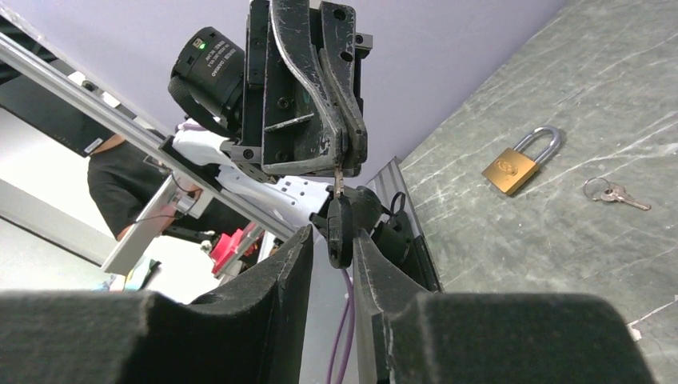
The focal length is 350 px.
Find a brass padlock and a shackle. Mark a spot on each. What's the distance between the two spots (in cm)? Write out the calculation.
Brass padlock: at (509, 171), depth ≈ 43.6 cm
Shackle: at (544, 130), depth ≈ 44.6 cm
Gap in the image plane ≈ 7.5 cm
Depth gap = 44.6 − 43.6 = 1.0 cm
Total distance = √(gap in the image plane² + depth gap²) = √(7.5² + 1.0²) = 7.6 cm
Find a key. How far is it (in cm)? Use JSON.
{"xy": [615, 194], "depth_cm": 32.5}
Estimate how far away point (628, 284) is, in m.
0.273
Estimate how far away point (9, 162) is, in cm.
281.1
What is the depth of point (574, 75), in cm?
47.2
